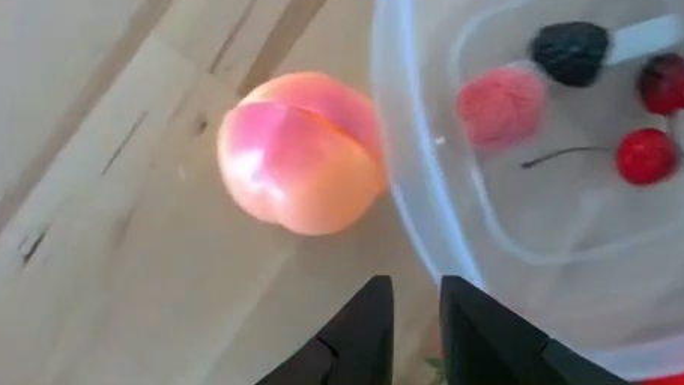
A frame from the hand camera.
Depth to point (130, 176), please.
[1] 37.1 centimetres
[2] 12.6 centimetres
[3] 25.9 centimetres
[4] 18.0 centimetres
4
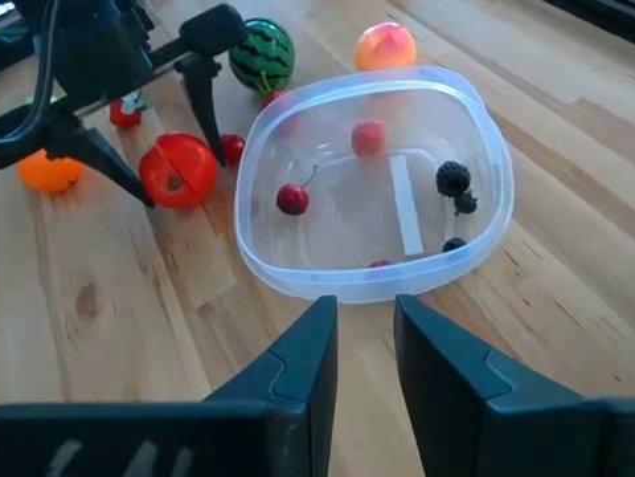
Depth to point (255, 170), please.
[1] 20.1 centimetres
[2] 35.9 centimetres
2
